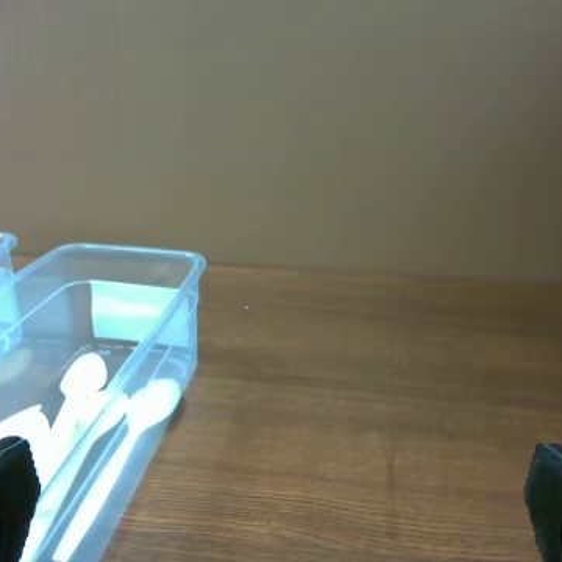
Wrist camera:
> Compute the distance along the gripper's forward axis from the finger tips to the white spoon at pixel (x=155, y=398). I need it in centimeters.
It's 24 centimeters.
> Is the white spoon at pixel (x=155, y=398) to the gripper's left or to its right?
Left, as far as I can tell.
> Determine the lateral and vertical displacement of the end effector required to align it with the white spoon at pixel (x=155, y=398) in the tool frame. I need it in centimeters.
Shift 10 centimeters to the left and 17 centimeters down.
